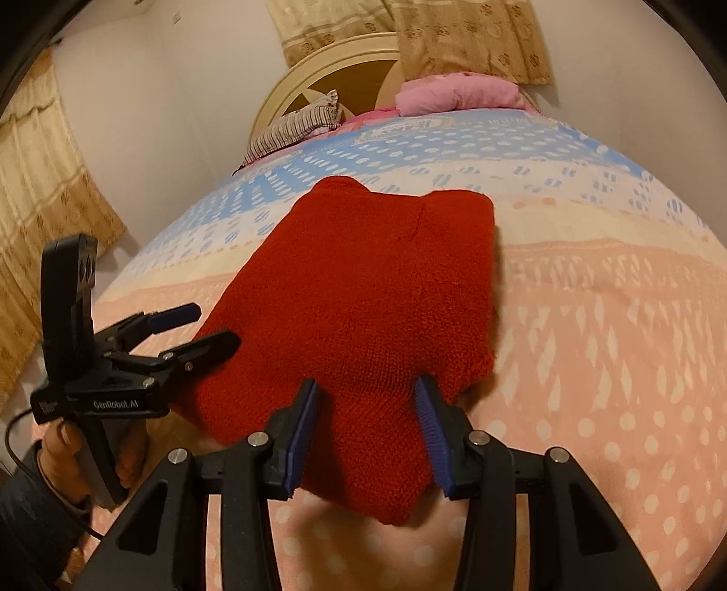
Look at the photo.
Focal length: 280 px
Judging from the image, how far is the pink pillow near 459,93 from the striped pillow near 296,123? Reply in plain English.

I'd say 893 millimetres.

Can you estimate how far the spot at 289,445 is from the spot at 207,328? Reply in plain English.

About 140 millimetres.

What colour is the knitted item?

Red.

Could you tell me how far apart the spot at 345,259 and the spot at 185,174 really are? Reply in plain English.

Approximately 2321 millimetres.

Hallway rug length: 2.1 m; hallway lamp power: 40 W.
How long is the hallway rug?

The hallway rug is 2.1 m long.

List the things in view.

A red knitted item, black grippers, a hand, a cable, a bed with a headboard, a patterned bedspread, pillows and curtains.

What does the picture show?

Black grippers hold a red knitted item over a bed with a patterned bedspread in a room with curtains.

